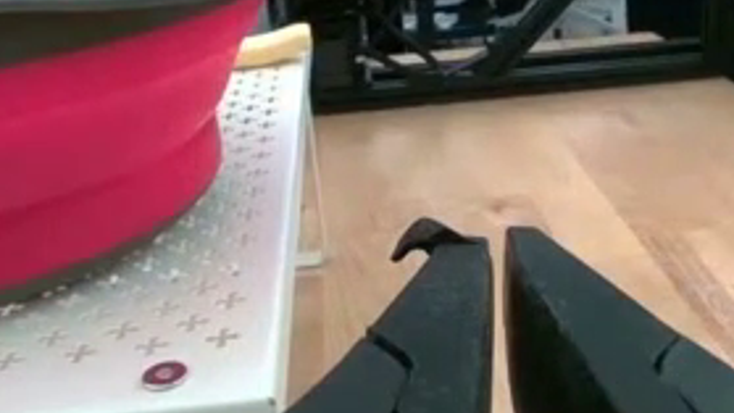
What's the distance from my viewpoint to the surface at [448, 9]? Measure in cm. About 119.6 cm
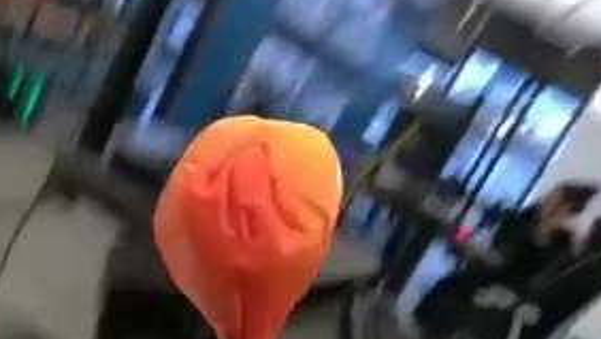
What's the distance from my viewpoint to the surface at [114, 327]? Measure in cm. About 36.3 cm
